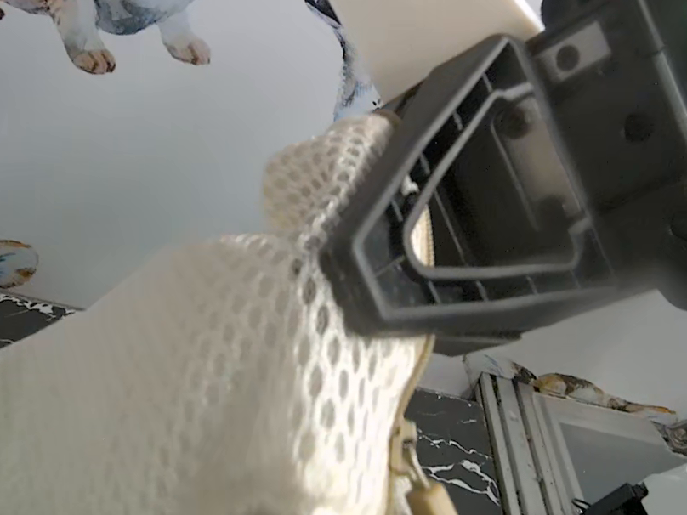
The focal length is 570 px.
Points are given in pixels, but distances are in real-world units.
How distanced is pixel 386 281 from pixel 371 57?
3.80 inches

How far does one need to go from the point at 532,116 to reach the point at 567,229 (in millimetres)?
31

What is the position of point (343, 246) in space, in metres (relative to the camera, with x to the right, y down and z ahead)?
(0.000, -0.002, 0.109)

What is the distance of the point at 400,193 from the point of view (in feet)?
0.39

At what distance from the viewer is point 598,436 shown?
70.5cm

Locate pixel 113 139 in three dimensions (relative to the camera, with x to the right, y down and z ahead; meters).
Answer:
(-0.244, -0.118, 0.623)

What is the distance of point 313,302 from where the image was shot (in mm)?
105

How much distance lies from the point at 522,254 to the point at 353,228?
0.06 metres

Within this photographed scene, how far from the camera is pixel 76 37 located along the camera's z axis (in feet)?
1.88

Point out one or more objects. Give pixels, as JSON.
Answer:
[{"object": "laundry bag", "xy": [102, 461]}]

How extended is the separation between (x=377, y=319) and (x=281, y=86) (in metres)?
0.51

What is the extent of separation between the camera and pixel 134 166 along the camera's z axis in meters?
0.64

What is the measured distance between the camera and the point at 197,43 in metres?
0.57

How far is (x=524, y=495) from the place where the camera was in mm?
590

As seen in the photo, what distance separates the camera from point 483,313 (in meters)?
0.13

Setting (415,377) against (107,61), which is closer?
(415,377)
